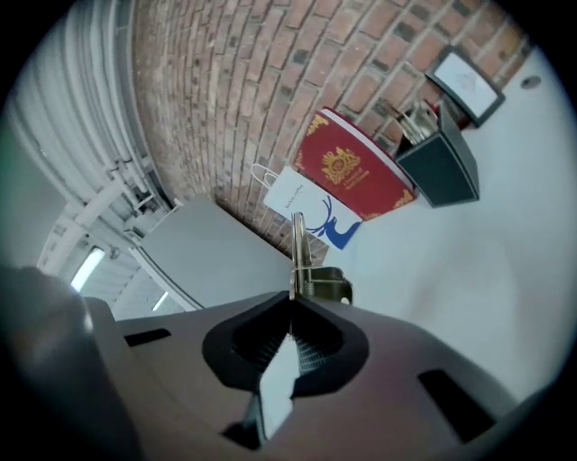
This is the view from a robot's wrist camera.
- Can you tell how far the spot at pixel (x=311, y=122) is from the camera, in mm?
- The spot at pixel (x=311, y=122) appears at a camera distance of 226 mm.
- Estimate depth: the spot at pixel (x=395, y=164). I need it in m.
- The spot at pixel (x=395, y=164) appears at a camera distance of 0.222 m.
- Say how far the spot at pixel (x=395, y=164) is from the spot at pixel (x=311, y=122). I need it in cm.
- distance from the spot at pixel (x=395, y=164) to the spot at pixel (x=311, y=122) is roughly 19.0 cm
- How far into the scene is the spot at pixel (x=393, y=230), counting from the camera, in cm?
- Looking through the camera, the spot at pixel (x=393, y=230) is about 24.3 cm away.
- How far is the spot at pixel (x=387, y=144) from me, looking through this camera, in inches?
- Measured from the camera, the spot at pixel (x=387, y=144) is 10.3 in away.
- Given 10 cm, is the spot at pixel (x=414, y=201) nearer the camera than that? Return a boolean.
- false
